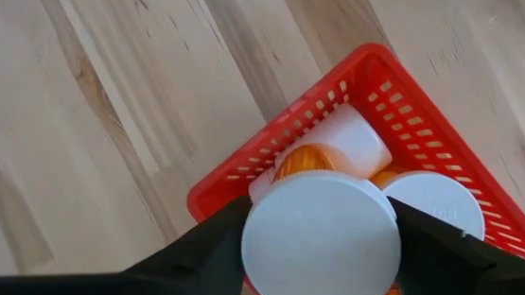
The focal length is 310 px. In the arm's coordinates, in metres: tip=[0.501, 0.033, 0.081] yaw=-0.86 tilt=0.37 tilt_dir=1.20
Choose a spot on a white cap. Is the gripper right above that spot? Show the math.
White cap: at (321, 243)
Spot straight below the gripper: (319, 207)
Offset right in the image ≈ 0.003 m
Offset up in the image ≈ -0.003 m
Image right, in the arm's axes = (cos(yaw), sin(yaw)) = (cos(-0.86), sin(-0.86)) = (0.652, -0.758)
Image up, in the arm's axes = (-sin(yaw), cos(yaw)) = (0.758, 0.652)
Move = offset right × image right + offset up × image up = 0.003 × (0.652, -0.758) + (-0.003) × (0.758, 0.652) = (0.000, -0.004) m
Goal = tip + move = (0.501, 0.033) + (0.000, -0.004) = (0.501, 0.029) m
Length of the move = √(0.000² + (-0.004)²) = 0.004 m
Lined up (within 0.02 m)? 0.004 < 0.02, so yes
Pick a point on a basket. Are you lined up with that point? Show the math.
Basket: at (367, 82)
Spot straight below the gripper: (319, 207)
Offset right in the image ≈ 0.020 m
Offset up in the image ≈ 0.052 m
Image right, in the arm's axes = (cos(yaw), sin(yaw)) = (cos(-0.86), sin(-0.86)) = (0.652, -0.758)
Image up, in the arm's axes = (-sin(yaw), cos(yaw)) = (0.758, 0.652)
Move = offset right × image right + offset up × image up = 0.020 × (0.652, -0.758) + 0.052 × (0.758, 0.652) = (0.052, 0.019) m
Goal = tip + move = (0.501, 0.033) + (0.052, 0.019) = (0.553, 0.052) m
Length of the move = √(0.052² + 0.019²) = 0.055 m
Lined up (within 0.02 m)? 0.055 ≥ 0.02, so no
